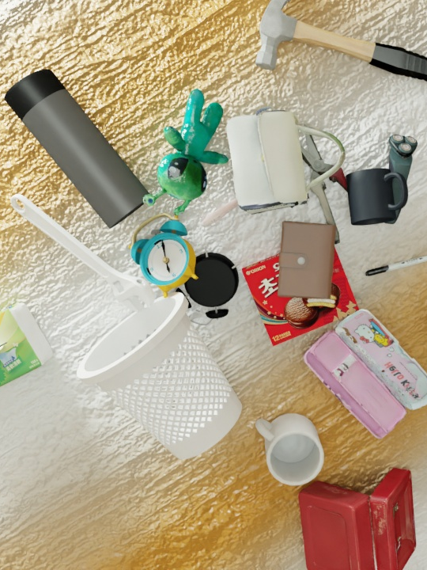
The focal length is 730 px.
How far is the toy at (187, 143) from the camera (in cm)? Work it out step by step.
Endpoints: (220, 104), (147, 205)
Actual size ≈ 19.1 cm
Size in pixels = √((220 − 147)² + (205 − 104)²) = 125 px
Depth = focal length × actual size ÷ size in pixels = 730 × 19.1 ÷ 125 = 111.5 cm
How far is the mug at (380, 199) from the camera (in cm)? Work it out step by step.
Endpoints: (348, 196), (407, 196)
Actual size ≈ 9.2 cm
Size in pixels = 407 − 348 = 59 px
Depth = focal length × actual size ÷ size in pixels = 730 × 9.2 ÷ 59 = 113.8 cm
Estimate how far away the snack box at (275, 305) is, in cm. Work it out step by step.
Endpoints: (256, 307), (344, 271)
Actual size ≈ 15.5 cm
Size in pixels = √((344 − 256)² + (307 − 271)²) = 95 px
Depth = focal length × actual size ÷ size in pixels = 730 × 15.5 ÷ 95 = 119.1 cm
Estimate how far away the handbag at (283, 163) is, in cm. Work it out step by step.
Endpoints: (229, 154), (343, 154)
Actual size ≈ 17.5 cm
Size in pixels = 343 − 229 = 114 px
Depth = focal length × actual size ÷ size in pixels = 730 × 17.5 ÷ 114 = 112.1 cm
